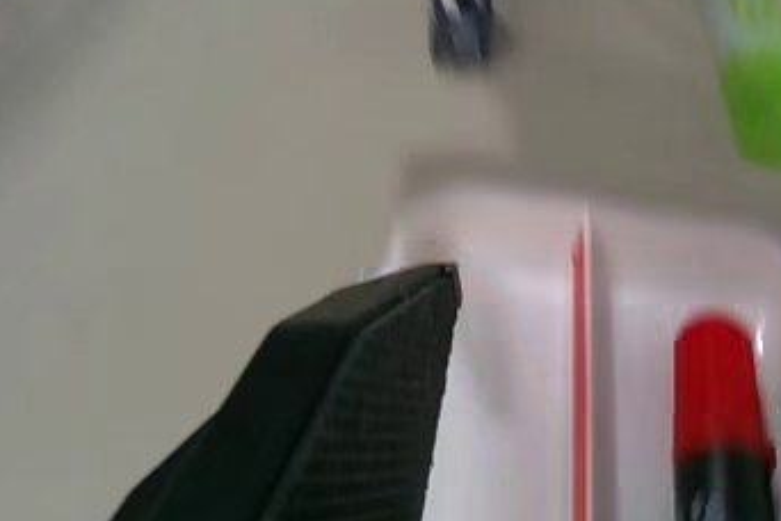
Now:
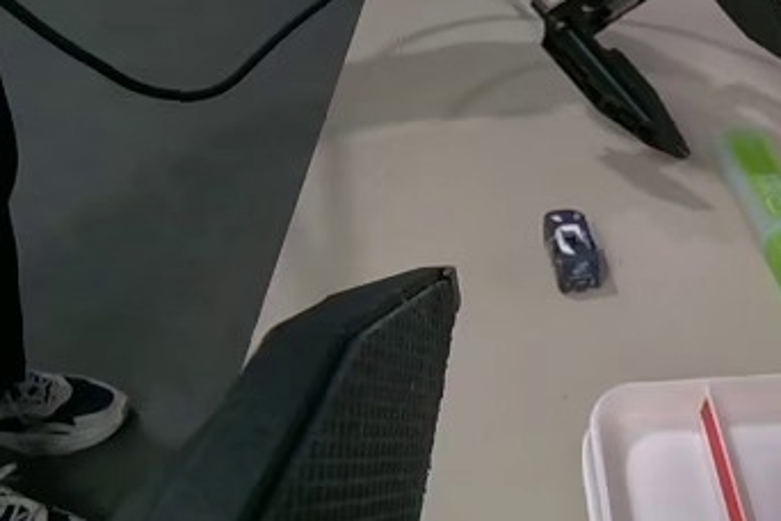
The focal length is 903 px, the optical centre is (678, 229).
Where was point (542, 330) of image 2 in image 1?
[390, 101]
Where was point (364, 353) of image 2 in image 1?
on the gripper
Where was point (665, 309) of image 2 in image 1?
[569, 113]
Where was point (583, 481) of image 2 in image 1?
hidden
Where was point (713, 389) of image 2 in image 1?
[596, 230]
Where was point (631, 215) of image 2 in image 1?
out of view
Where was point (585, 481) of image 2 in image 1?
hidden
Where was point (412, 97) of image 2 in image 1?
out of view
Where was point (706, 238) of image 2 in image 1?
[650, 40]
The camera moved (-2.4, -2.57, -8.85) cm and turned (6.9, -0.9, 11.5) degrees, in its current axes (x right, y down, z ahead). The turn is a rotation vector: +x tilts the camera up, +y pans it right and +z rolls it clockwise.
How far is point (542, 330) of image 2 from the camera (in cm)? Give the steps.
Match in image 1: (390, 101)
Lens distortion: small
Corrected for the turn = (390, 101) rotated by (-6.9, 0.9, -11.5) degrees = (398, 268)
Disparity in x = 398 - 542 = -144 px
Pixels from centre = 398 - 678 = -280 px
Depth = (focal length * move right - pixels from centre * move ahead) / disparity = (903 * (-2.4) - (-280) * (-8.85)) / (-144) = (-2167.2 - 2478) / (-144) = -4645.2 / (-144) = 32.3 cm
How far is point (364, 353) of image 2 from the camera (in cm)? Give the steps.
Match in image 1: it moves with the camera, so can't triangulate
Estimated depth: about 7.4 cm
